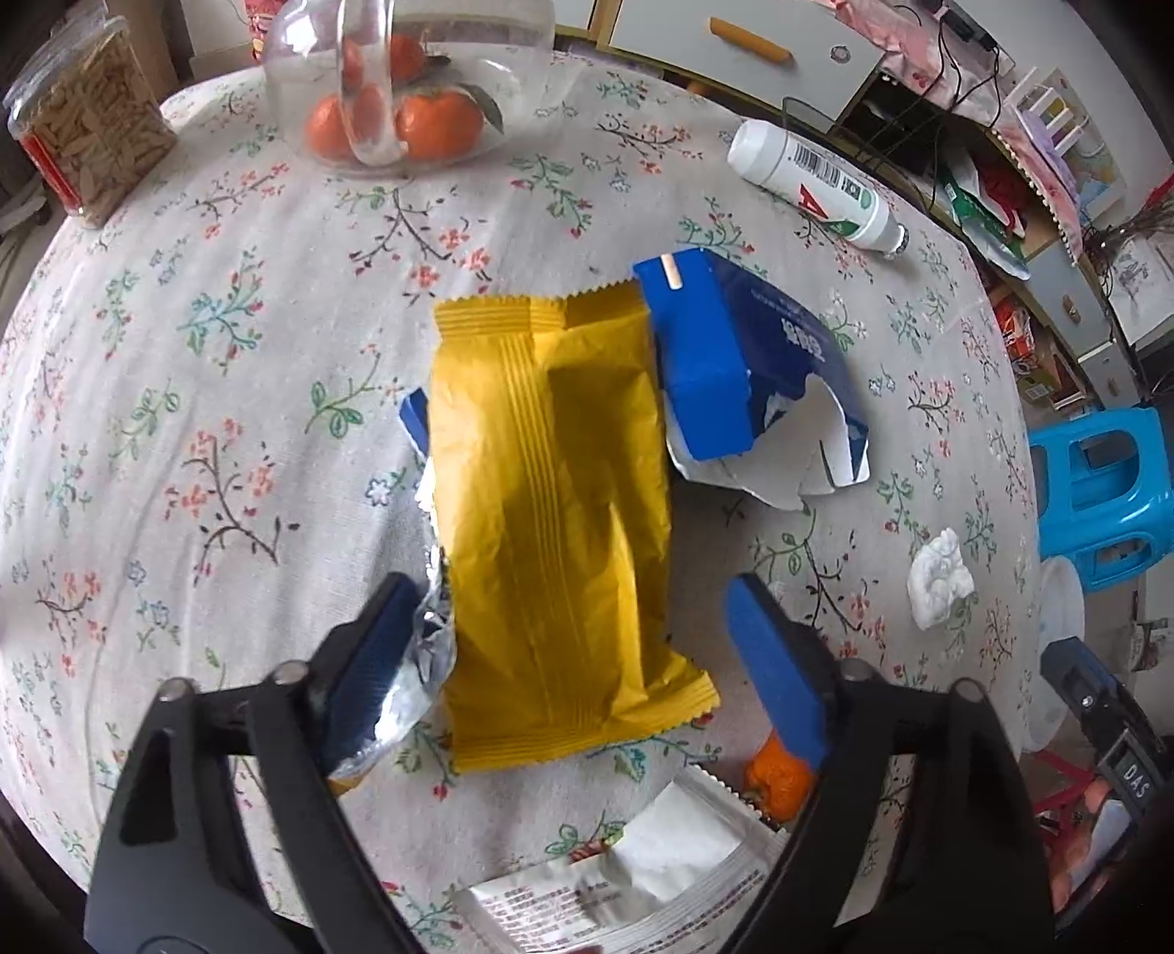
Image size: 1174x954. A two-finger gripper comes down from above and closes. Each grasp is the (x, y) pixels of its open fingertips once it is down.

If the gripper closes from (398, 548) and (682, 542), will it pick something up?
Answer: Yes

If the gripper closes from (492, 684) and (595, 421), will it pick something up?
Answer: No

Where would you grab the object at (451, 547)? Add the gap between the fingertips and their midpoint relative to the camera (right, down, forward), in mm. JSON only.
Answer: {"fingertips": [[613, 278], [721, 532]], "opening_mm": 90, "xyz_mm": [30, -21, 136]}

